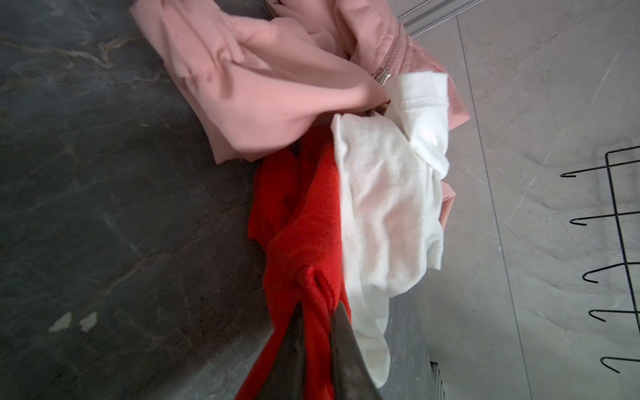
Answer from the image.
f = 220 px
Query: Check: the surface at (538, 112) nearer than 7.6 in to camera?
Result: No
Query: How far is the surface at (222, 246) from where the picture was taken?
Result: Looks like 5.4 in.
Query: the depth at the surface at (111, 380)?
Result: It's 3.5 in away.
Query: Determine whether the surface at (352, 101) is positioned at a distance of less than 3.5 in from the camera.
Result: No
Query: please estimate depth for the surface at (314, 276)
Result: Its depth is about 3.2 in.
